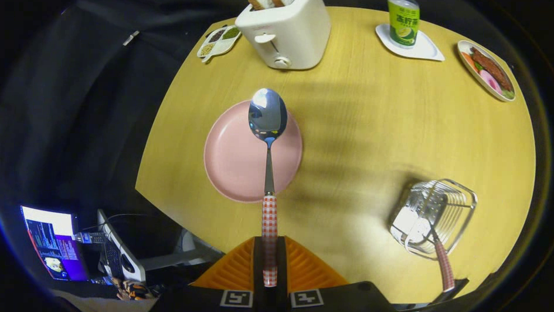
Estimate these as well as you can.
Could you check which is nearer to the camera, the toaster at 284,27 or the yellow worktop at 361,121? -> The toaster is nearer the lens.
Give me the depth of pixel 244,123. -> Its depth is about 15 in.
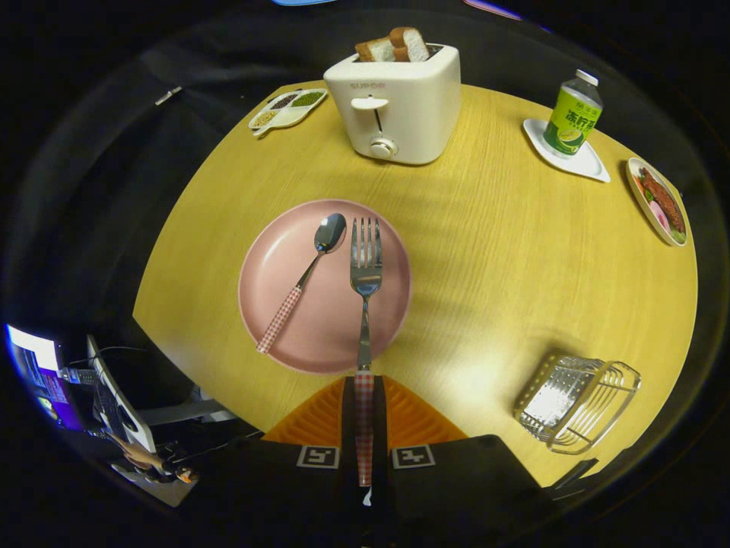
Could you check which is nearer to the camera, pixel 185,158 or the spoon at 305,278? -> The spoon at 305,278 is nearer the lens.
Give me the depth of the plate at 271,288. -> Its depth is about 12 in.
